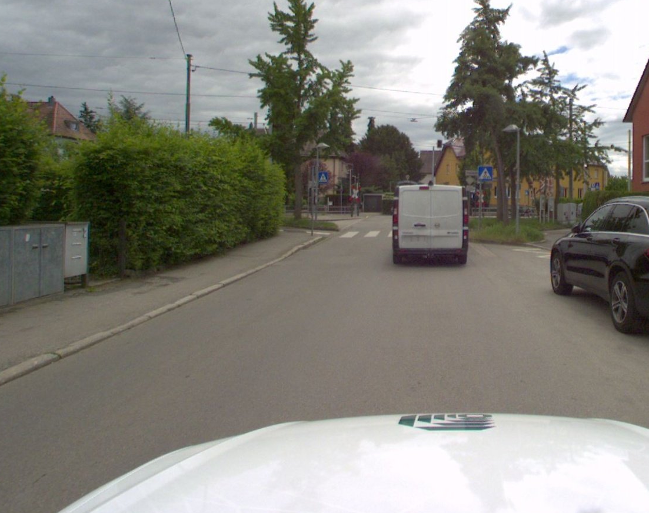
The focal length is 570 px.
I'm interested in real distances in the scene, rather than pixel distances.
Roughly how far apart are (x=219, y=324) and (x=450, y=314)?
3017 mm

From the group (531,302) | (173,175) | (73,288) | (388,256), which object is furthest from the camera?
(388,256)

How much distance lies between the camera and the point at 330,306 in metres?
8.65

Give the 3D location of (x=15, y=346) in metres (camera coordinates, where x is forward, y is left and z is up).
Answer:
(7.00, 3.17, -0.89)

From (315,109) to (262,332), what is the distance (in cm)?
2354

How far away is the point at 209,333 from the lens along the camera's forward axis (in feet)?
24.2

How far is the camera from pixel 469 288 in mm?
9776

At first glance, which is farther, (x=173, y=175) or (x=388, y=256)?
(x=388, y=256)

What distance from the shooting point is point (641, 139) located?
81.5 ft

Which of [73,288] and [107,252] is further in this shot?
[107,252]

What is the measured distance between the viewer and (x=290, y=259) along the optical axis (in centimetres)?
1624

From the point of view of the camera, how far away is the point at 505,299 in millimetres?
8528

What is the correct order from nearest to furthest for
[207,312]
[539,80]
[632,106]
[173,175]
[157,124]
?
[207,312]
[173,175]
[157,124]
[632,106]
[539,80]

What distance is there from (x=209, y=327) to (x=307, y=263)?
7.18 meters

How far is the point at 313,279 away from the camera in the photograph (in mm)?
12006

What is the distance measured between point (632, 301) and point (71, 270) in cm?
864

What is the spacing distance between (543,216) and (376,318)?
26.5 m

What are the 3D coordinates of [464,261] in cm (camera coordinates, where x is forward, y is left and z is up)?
(1358, -348, -14)

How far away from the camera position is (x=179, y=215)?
14041 mm

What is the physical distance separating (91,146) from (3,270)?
3881 mm

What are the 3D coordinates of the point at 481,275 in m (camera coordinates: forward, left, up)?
(11.56, -3.32, -0.40)

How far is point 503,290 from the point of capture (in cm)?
953

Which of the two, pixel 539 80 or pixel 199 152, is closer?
pixel 199 152
